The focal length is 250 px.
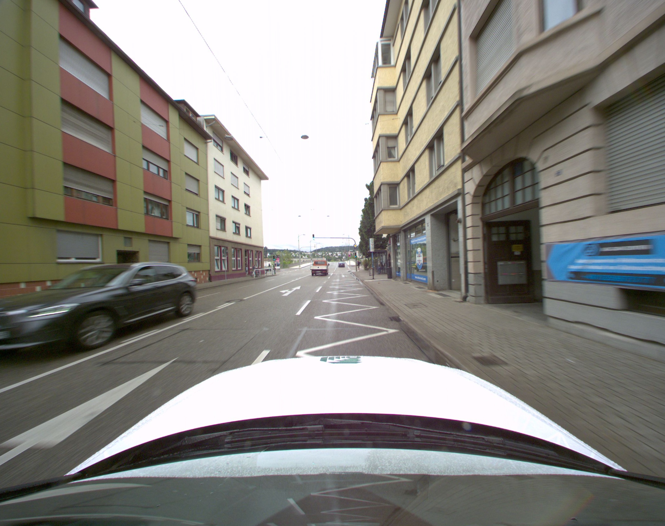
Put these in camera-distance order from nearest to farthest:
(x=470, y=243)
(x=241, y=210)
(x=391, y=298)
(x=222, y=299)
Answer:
(x=470, y=243) < (x=391, y=298) < (x=222, y=299) < (x=241, y=210)

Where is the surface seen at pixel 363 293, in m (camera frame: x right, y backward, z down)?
(1.31, -12.29, 1.57)

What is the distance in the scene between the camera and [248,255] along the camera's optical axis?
34.7 metres

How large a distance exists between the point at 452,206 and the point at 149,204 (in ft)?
62.7

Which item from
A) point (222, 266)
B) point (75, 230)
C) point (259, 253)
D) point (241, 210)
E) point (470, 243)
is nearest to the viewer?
point (470, 243)

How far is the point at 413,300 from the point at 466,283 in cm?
186

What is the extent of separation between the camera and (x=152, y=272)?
8418mm

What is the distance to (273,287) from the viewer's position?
16.0 metres

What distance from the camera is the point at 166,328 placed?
6.00 meters

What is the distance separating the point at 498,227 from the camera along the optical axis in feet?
25.6

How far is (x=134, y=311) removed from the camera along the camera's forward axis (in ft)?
18.8

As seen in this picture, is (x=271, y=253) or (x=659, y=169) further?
(x=271, y=253)

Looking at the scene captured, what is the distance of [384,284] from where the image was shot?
15366 millimetres

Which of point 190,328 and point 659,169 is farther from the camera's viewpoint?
point 190,328

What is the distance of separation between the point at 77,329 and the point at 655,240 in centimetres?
932

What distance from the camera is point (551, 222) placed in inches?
189

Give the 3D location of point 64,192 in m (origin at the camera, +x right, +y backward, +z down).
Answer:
(-12.46, -11.35, -3.09)

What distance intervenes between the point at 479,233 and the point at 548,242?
293cm

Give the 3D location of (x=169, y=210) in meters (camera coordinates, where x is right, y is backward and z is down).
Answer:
(-12.47, -18.52, -3.73)

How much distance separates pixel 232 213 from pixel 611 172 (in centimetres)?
3119

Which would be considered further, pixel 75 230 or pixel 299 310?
pixel 75 230

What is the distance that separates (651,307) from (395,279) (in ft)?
49.1

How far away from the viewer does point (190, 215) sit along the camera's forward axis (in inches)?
874
